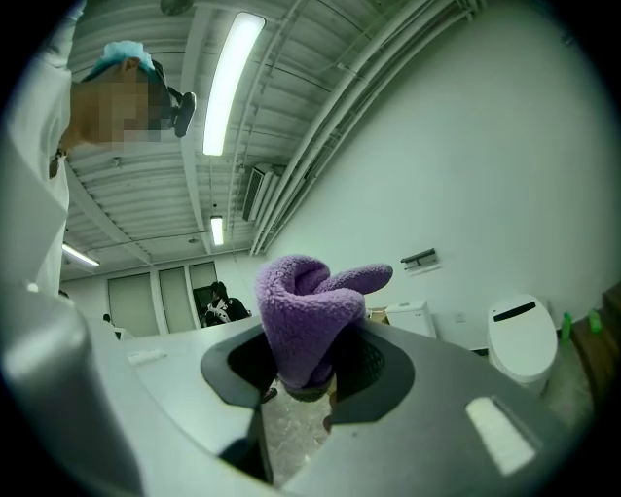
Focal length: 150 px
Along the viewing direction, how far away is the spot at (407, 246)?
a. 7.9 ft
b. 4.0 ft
b. 4.0 ft
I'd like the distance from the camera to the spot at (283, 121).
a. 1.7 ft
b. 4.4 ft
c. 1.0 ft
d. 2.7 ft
b. 4.4 ft
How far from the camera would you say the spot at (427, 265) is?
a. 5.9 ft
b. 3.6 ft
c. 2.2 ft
b. 3.6 ft
